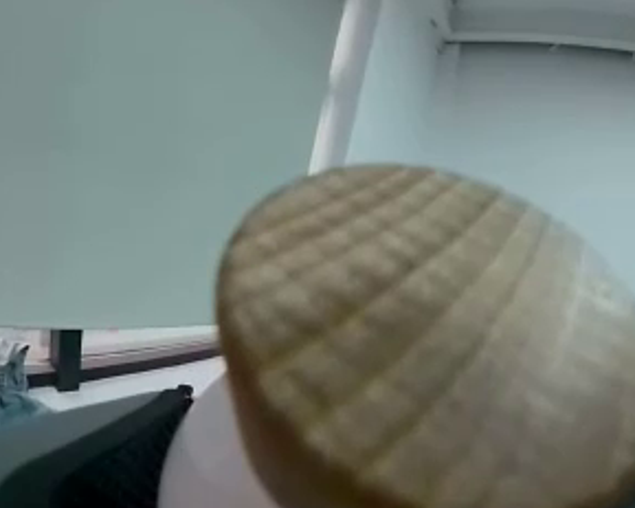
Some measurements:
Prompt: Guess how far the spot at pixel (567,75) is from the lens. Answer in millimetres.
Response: 1762

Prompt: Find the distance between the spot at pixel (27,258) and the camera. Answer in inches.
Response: 29.4

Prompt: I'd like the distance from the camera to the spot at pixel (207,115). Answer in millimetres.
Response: 1073

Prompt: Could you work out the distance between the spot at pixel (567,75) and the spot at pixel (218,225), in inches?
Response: 96.3

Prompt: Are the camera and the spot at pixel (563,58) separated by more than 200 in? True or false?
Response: false

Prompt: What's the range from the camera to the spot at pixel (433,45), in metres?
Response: 2.095

